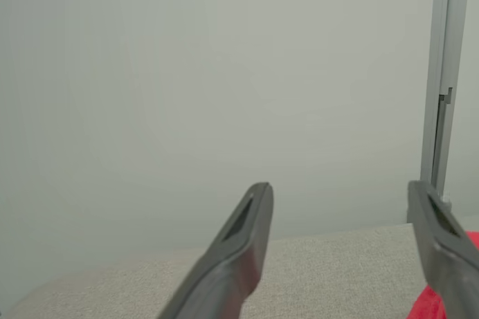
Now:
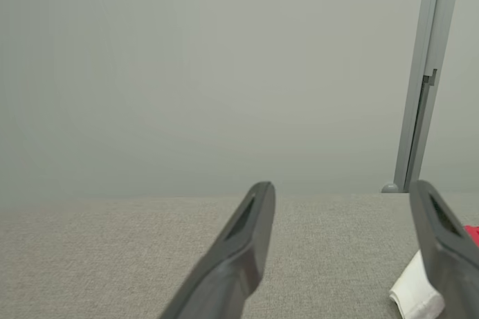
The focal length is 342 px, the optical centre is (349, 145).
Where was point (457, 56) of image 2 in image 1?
[470, 74]
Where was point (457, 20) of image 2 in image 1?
[467, 39]
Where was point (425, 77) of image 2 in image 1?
[441, 96]
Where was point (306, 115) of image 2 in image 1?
[327, 148]
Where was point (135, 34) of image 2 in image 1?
[156, 91]
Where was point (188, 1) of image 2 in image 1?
[204, 54]
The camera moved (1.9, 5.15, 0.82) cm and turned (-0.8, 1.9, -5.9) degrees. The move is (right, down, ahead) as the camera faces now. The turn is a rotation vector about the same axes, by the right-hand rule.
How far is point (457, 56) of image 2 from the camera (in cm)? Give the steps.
In image 1: (470, 74)
Lens distortion: small
Corrected for the turn = (470, 74) rotated by (0.8, -1.9, 5.9) degrees = (465, 82)
Disparity in y = 82 - 56 = 26 px
Pixels from centre = 82 - 145 = -63 px
Depth = (focal length * move down - pixels from centre * move ahead) / disparity = (342 * 5.15 - (-63) * 0.82) / 26 = (1761.3 - (-51.66)) / 26 = 1812.96 / 26 = 69.7 cm
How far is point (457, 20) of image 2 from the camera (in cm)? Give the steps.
In image 1: (467, 39)
Lens distortion: small
Corrected for the turn = (467, 39) rotated by (0.8, -1.9, 5.9) degrees = (465, 47)
Disparity in y = 47 - 20 = 27 px
Pixels from centre = 47 - 145 = -98 px
Depth = (focal length * move down - pixels from centre * move ahead) / disparity = (342 * 5.15 - (-98) * 0.82) / 27 = (1761.3 - (-80.36)) / 27 = 1841.66 / 27 = 68.2 cm
